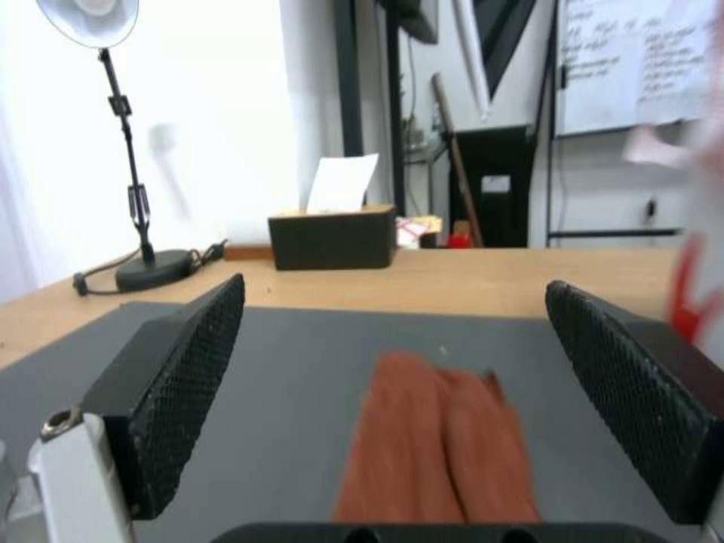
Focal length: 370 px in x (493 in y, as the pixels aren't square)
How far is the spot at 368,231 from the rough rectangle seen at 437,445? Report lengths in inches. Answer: 16.4 inches
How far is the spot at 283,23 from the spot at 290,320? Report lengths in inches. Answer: 20.5 inches
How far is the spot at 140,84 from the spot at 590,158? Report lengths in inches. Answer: 114.7 inches
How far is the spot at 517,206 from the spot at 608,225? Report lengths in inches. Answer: 29.5 inches
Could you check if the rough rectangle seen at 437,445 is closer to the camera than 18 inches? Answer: yes
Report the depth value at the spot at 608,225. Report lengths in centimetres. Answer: 280.3 centimetres
